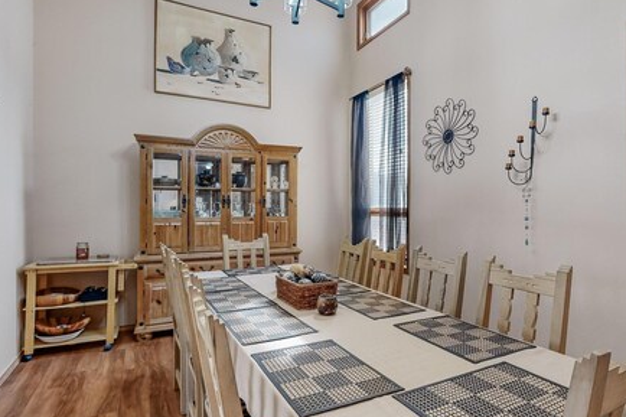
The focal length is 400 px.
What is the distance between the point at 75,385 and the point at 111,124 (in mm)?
2278

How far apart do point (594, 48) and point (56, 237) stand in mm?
4362

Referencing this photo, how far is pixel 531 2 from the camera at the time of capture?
248 cm

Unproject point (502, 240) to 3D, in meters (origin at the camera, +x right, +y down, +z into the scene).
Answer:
(1.37, 0.23, 2.69)

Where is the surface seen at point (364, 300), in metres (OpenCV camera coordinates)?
(0.28, 0.48, 2.05)

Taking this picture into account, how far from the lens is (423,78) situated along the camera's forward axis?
140 inches

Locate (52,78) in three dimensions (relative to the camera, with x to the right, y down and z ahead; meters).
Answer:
(-2.25, -1.15, 3.81)

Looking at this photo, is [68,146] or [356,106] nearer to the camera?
[68,146]

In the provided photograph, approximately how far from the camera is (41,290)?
3.62 meters

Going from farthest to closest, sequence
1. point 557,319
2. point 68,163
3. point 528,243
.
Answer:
point 68,163
point 528,243
point 557,319

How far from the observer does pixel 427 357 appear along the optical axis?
1.30 metres

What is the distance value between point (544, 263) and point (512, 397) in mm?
1678

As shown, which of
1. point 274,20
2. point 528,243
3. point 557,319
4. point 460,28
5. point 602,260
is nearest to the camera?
point 557,319

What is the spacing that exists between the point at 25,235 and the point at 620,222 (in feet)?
14.1

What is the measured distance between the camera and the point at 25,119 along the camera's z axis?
354 centimetres

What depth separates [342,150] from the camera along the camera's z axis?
192 inches

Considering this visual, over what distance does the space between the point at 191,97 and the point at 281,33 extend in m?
1.29

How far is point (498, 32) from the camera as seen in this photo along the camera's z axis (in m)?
2.73

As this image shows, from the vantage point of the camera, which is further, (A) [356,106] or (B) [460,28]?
(A) [356,106]

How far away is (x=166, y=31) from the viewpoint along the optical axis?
162 inches

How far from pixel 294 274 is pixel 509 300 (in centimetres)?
107

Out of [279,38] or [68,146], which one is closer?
[68,146]

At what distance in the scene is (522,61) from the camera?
2.53 meters
